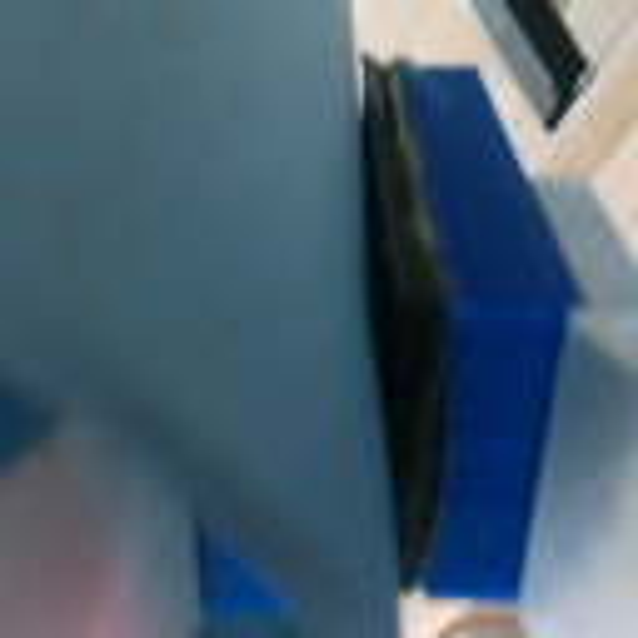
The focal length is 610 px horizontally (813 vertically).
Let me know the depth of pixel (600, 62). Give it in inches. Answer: 14.2 inches
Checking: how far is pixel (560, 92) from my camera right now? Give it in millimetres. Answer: 329 millimetres
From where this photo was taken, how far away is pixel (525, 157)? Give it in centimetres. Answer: 38.6 centimetres
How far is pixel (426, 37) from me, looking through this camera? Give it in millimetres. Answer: 353 millimetres
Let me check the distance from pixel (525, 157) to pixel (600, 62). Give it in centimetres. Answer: 5.6 centimetres
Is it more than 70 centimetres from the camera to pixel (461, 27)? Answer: nope
